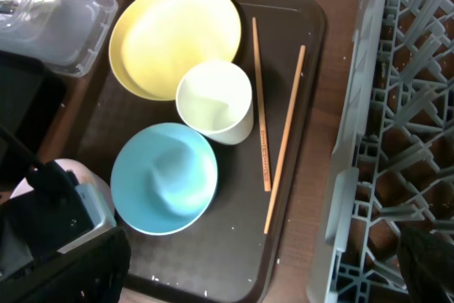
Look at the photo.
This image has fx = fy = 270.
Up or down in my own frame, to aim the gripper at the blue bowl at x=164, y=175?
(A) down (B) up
(A) down
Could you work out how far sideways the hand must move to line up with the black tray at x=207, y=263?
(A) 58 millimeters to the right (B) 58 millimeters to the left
(B) 58 millimeters to the left
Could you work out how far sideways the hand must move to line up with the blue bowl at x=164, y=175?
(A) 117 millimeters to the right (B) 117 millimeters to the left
(B) 117 millimeters to the left
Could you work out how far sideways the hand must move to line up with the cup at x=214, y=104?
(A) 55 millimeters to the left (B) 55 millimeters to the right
(A) 55 millimeters to the left
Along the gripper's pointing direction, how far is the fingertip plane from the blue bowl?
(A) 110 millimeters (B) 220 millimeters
(B) 220 millimeters
